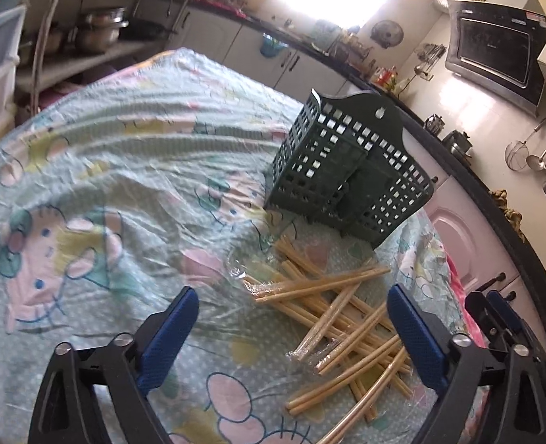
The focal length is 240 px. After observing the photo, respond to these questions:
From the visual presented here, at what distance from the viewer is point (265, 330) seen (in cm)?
16.8

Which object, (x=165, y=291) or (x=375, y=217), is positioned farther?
(x=375, y=217)

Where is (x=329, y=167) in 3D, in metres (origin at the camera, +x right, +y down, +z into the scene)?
(0.056, -0.054, 0.236)

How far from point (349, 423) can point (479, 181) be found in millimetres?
1336

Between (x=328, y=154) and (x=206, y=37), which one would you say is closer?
(x=328, y=154)

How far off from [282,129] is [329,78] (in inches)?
54.69

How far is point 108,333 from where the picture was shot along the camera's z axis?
11.2cm

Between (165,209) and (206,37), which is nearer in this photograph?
(165,209)

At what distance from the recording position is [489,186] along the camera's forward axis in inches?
34.45

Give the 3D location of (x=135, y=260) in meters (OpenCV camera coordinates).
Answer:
(-0.098, 0.027, 0.153)

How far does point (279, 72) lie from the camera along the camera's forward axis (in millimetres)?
1454

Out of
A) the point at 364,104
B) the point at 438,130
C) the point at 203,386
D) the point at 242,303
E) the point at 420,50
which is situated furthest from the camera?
the point at 420,50

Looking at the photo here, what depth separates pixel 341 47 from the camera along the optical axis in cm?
162.7

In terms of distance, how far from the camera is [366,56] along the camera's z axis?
66.72 inches

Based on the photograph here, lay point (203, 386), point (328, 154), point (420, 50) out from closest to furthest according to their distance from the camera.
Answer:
point (203, 386) < point (328, 154) < point (420, 50)

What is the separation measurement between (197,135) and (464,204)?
693 millimetres

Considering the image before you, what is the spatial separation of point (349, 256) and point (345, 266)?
0.021m

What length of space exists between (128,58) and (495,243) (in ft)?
5.829

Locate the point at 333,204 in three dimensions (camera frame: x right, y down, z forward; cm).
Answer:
(6.8, -2.0, 27.1)

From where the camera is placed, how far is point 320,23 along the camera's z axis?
1567 mm

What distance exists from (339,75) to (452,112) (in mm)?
829

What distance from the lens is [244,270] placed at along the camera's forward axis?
19.1cm

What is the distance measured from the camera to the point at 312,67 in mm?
1421
